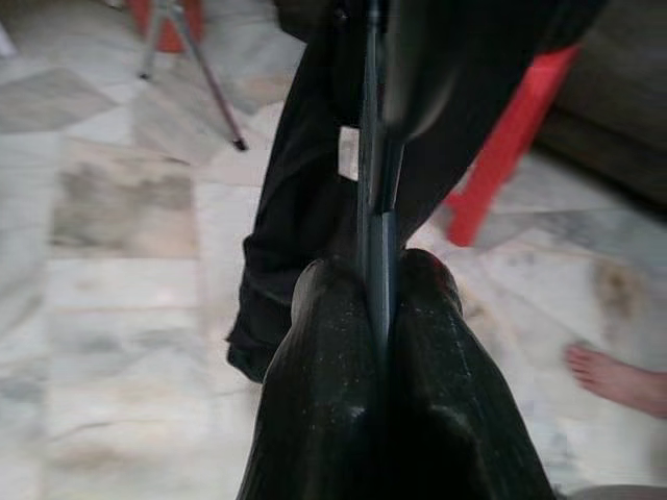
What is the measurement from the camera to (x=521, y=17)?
2.91 inches

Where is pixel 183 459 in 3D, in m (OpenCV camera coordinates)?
(-0.258, 0.358, 0.709)

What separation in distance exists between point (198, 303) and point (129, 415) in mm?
231

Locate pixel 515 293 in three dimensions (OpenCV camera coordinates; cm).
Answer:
(42.2, 10.5, 99.0)

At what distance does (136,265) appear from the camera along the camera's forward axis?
0.876 m

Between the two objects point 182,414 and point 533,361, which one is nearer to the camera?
point 182,414

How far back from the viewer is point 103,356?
781 mm

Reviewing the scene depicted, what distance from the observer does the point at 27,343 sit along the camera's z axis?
783 millimetres

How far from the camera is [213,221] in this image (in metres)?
0.948

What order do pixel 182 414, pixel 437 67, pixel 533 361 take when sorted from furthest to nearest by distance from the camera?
pixel 533 361
pixel 182 414
pixel 437 67

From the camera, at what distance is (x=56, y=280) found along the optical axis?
0.845m

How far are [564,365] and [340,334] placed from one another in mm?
1002

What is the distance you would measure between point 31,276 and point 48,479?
0.392 metres

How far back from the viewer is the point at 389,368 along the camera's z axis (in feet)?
0.224

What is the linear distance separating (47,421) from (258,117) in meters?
0.834

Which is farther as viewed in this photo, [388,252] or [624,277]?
[624,277]

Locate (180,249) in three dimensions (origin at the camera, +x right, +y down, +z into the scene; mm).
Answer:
(-335, 2, 904)

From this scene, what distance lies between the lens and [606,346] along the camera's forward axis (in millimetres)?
939

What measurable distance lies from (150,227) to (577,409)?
97.9cm

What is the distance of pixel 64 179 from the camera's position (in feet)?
3.161

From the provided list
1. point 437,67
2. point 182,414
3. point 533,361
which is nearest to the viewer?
point 437,67

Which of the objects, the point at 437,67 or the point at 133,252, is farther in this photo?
the point at 133,252

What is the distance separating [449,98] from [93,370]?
0.867 metres
